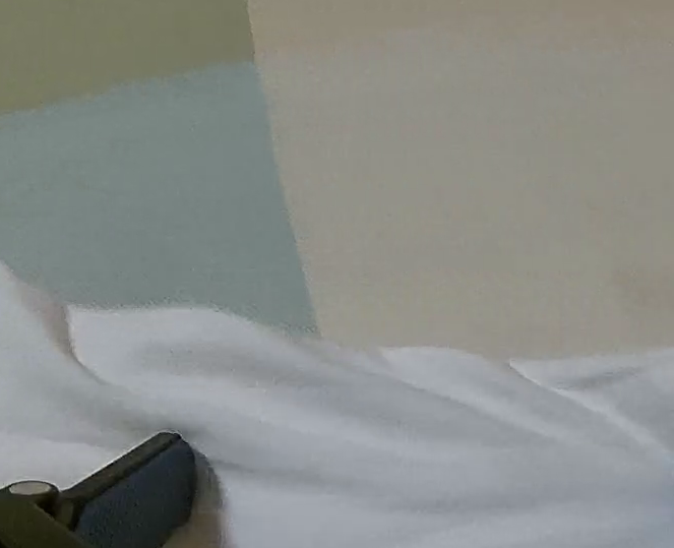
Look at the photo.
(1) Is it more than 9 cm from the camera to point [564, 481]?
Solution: Yes.
